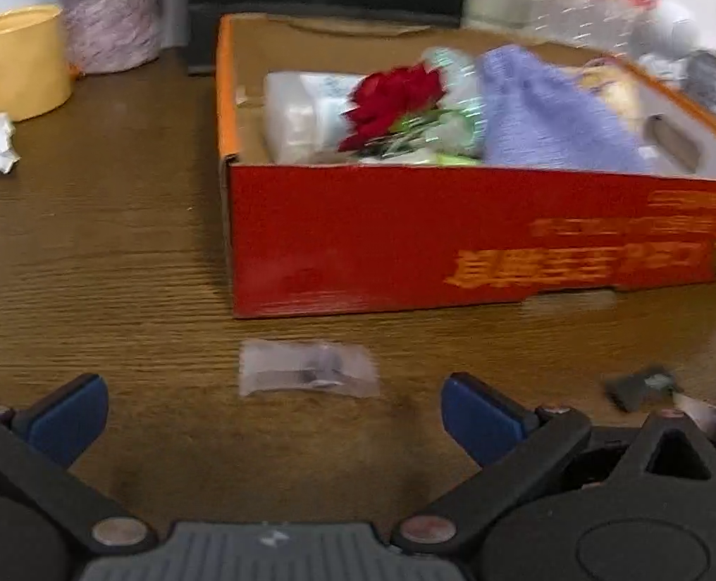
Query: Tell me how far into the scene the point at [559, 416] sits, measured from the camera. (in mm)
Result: 99 millimetres.
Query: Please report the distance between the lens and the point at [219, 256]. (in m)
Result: 0.238 metres.
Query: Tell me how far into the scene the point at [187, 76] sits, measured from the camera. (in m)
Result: 0.417 metres.
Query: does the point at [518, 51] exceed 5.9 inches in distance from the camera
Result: Yep.
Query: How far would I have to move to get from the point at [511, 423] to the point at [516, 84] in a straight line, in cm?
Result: 26.2 centimetres.
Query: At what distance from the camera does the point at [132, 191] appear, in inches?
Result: 10.7 inches.
